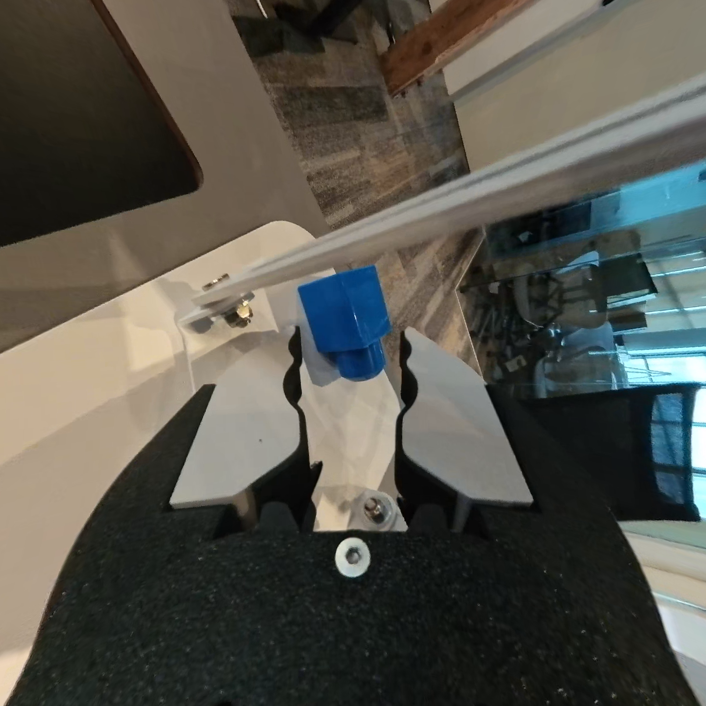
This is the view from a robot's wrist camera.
Along the viewing direction, how far away is the spot at (347, 131), in metres? Roughly is fine.
Answer: 1.4 meters
Along the viewing direction, how far away is the spot at (212, 323), in metres? Roughly is fine.
Answer: 0.1 meters
Along the viewing direction, how far away is the spot at (516, 316), in metres? Roughly is fine.
Answer: 2.7 meters
Along the viewing direction, how far away is the spot at (403, 187), in metres? Roughly is fine.
Answer: 1.8 meters
Along the viewing direction, how far away is the spot at (348, 206), in metres? Roughly is fine.
Answer: 1.3 meters
Distance of the spot at (403, 187) relative to the spot at (305, 331), in metres? Roughly is fine.
Answer: 1.9 meters
